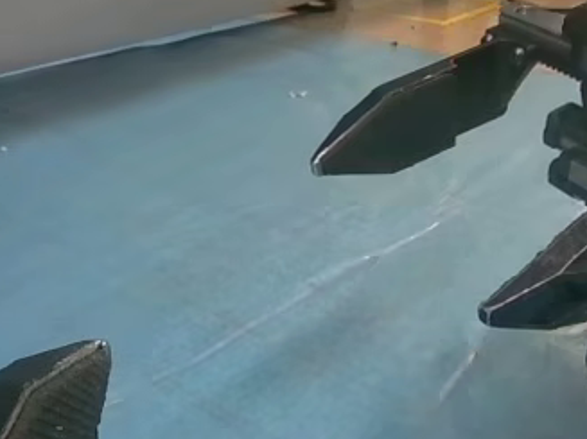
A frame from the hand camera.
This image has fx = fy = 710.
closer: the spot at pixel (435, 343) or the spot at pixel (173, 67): The spot at pixel (435, 343)
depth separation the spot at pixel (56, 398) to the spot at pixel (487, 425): 132 mm
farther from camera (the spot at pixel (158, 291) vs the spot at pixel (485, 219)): The spot at pixel (485, 219)
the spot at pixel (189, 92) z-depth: 541 mm
